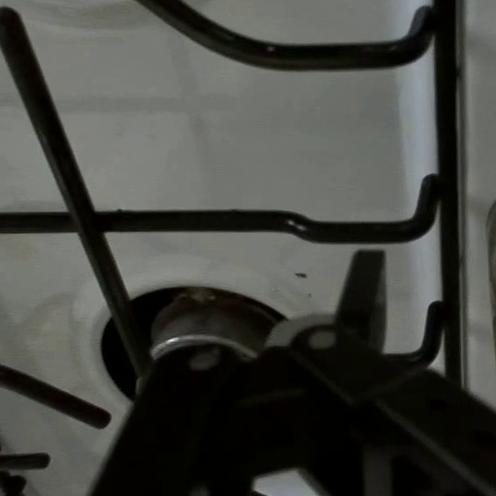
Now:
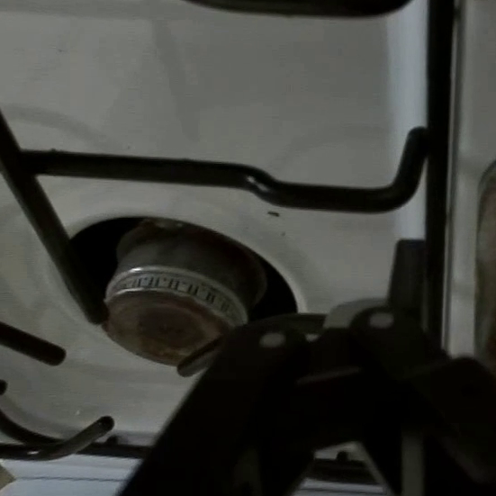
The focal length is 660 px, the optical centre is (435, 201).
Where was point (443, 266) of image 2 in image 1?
[458, 309]
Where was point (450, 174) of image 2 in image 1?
[460, 215]
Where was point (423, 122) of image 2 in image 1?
[435, 167]
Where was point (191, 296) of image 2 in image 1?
hidden
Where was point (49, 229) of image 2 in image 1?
[114, 287]
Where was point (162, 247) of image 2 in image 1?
[197, 318]
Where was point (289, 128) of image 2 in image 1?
[316, 191]
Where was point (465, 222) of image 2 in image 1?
[477, 262]
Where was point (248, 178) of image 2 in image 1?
[288, 221]
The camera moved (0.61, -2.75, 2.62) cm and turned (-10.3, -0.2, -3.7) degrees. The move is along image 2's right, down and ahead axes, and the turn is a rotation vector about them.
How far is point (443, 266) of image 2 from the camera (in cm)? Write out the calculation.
In image 1: (458, 309)
Lens distortion: small
Corrected for the turn = (458, 309) rotated by (10.3, 0.2, 3.7) degrees = (457, 191)
Disparity in y = 191 − 266 = -75 px
Pixels from centre = 191 − 201 = -10 px
Depth = (focal length × move down − pixels from centre × move ahead) / disparity = (660 × (-2.75) − (-10) × 2.62) / (-75) = (-1815 − (-26.2)) / (-75) = -1788.8 / (-75) = 23.9 cm
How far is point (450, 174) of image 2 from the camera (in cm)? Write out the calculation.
In image 1: (460, 215)
Lens distortion: small
Corrected for the turn = (460, 215) rotated by (10.3, 0.2, 3.7) degrees = (466, 97)
Disparity in y = 97 − 174 = -77 px
Pixels from centre = 97 − 201 = -104 px
Depth = (focal length × move down − pixels from centre × move ahead) / disparity = (660 × (-2.75) − (-104) × 2.62) / (-77) = (-1815 − (-272.48)) / (-77) = -1542.52 / (-77) = 20.0 cm
